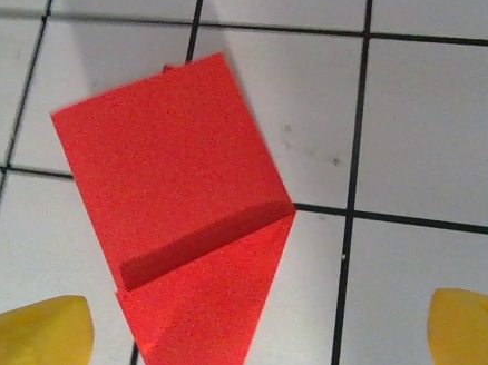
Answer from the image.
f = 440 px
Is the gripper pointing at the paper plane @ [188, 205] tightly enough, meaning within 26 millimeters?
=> No.
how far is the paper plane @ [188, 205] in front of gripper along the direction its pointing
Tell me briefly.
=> The paper plane @ [188, 205]: 125 millimeters.
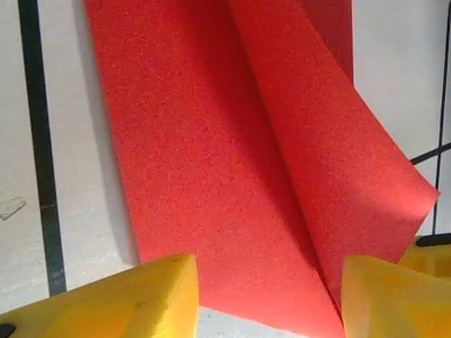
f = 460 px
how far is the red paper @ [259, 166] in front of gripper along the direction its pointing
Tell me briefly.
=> The red paper @ [259, 166]: 56 millimeters.
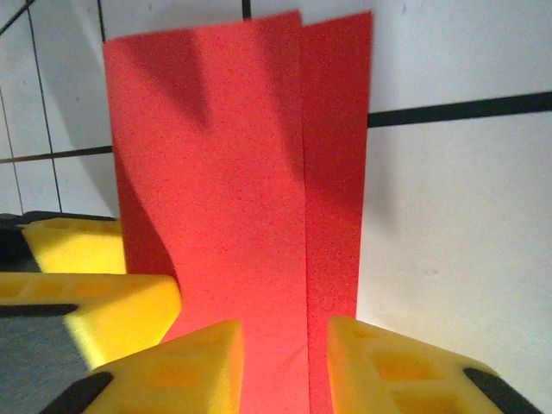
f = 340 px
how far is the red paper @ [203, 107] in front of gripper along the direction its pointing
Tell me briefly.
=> The red paper @ [203, 107]: 48 millimeters.
